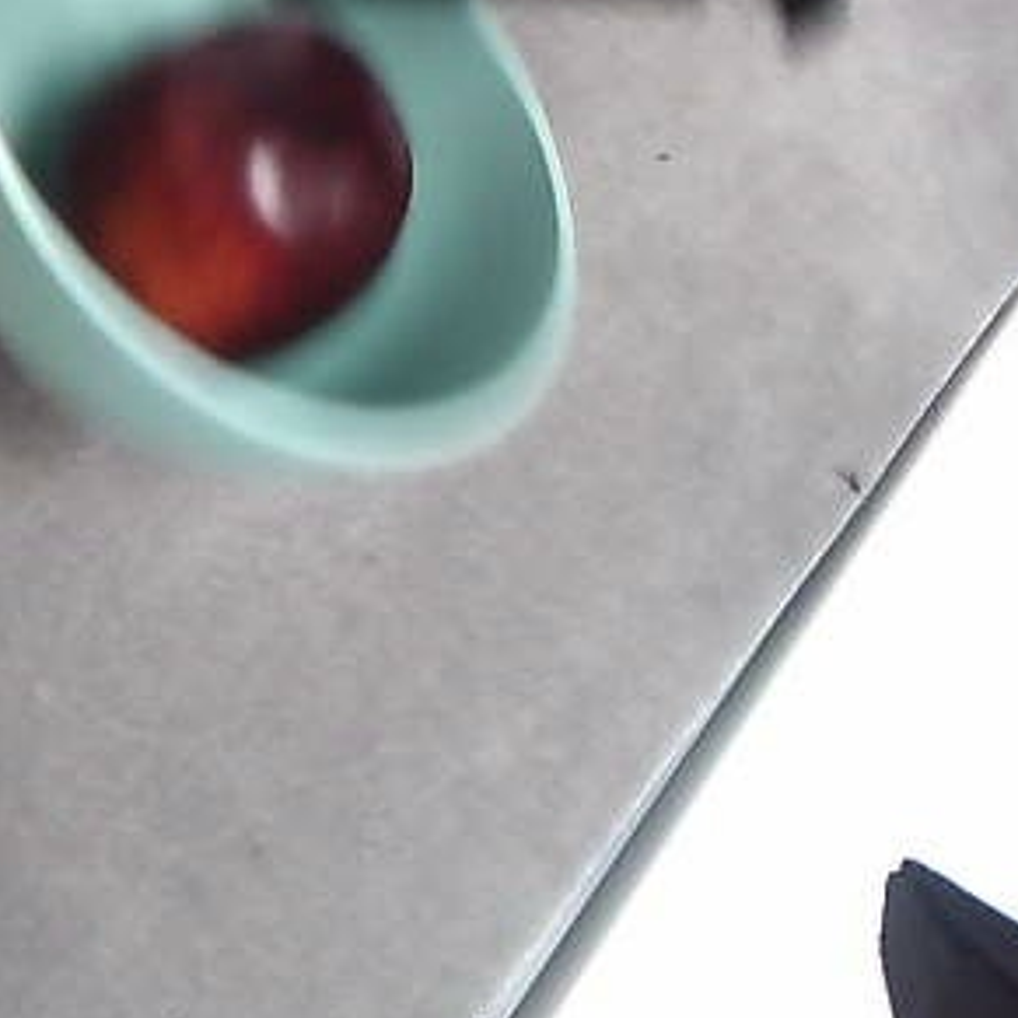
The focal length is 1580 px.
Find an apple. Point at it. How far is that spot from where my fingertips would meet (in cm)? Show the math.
Where the fingertips would meet: at (423, 911), depth: about 12.3 cm
Apple: at (239, 176), depth: about 28.9 cm
Ahead = object depth - fingertip depth = 28.9 - 12.3 = 16.6 cm
Right of the fingertips: about -3.2 cm
Down from the fingertips: about -9.4 cm
Straight-line distance = sqrt(ahead^2 + right^2 + down^2) = sqrt(16.6^2 + (-3.2)^2 + (-9.4)^2) = 19.3 cm
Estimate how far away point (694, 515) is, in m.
0.41
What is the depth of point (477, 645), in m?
0.37
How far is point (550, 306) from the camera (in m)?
0.33
